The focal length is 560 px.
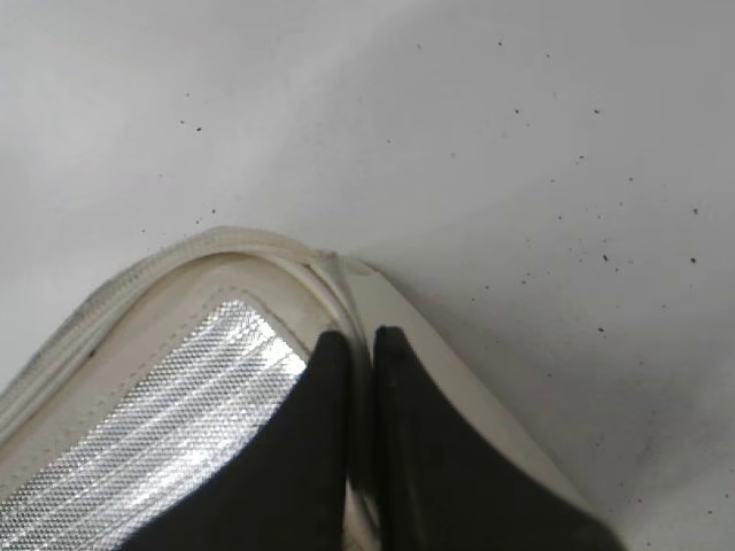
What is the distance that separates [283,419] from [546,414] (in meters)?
0.152

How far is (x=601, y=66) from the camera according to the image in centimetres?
20.2

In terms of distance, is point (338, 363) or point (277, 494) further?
point (338, 363)

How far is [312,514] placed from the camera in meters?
0.060

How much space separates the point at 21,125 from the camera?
0.300 m

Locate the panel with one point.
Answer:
(172, 413)

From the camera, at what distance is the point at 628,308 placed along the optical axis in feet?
0.653

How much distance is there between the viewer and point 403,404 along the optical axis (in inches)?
3.40

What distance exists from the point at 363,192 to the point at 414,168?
0.077 feet

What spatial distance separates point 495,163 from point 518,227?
0.026m

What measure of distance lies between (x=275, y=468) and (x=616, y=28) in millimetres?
196

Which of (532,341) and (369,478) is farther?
(532,341)

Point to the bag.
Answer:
(334,270)

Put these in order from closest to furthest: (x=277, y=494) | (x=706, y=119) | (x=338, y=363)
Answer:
(x=277, y=494), (x=338, y=363), (x=706, y=119)

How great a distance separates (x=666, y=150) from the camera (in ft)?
0.639

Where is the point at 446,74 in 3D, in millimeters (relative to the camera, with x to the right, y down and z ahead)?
(30, -71, 221)

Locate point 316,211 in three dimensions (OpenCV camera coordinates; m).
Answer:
(-0.023, -0.018, 0.239)

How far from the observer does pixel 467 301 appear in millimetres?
217

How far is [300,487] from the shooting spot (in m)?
0.066
